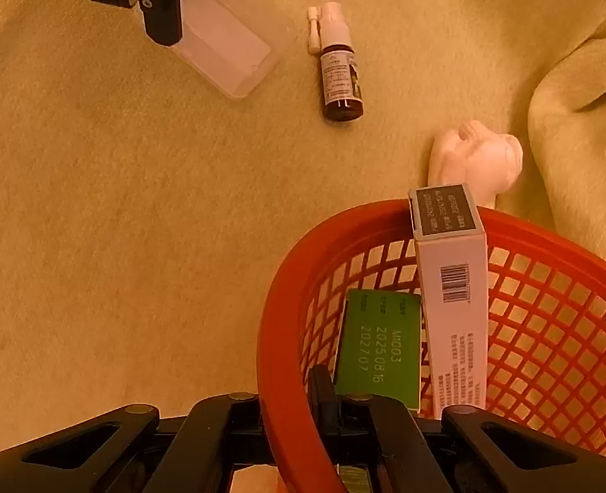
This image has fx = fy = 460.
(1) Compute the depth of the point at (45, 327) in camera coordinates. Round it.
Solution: 0.22 meters.
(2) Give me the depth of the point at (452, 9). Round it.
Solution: 0.37 meters.
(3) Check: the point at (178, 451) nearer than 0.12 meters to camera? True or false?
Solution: True.
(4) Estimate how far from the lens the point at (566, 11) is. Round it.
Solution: 0.35 meters.
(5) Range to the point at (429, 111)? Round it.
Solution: 0.32 meters.
